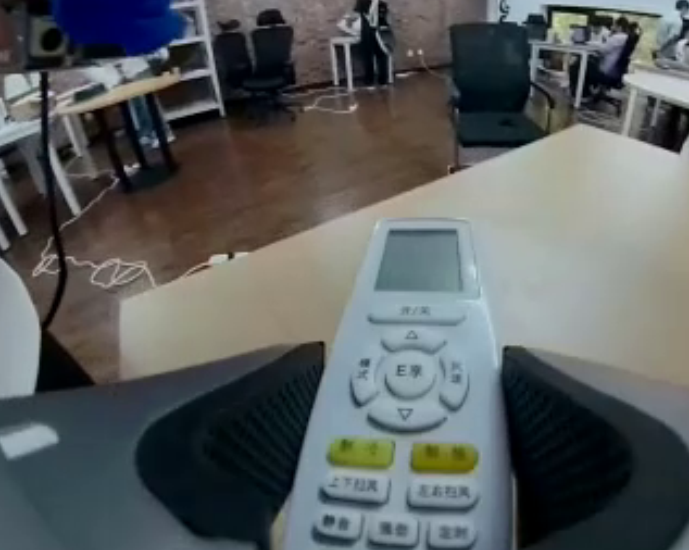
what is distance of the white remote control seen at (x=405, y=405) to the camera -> 8.8 centimetres.
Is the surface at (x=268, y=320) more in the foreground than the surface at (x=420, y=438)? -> No.
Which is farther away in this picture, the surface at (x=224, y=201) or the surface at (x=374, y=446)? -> The surface at (x=224, y=201).
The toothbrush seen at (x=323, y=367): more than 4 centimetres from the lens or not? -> Not in frame.
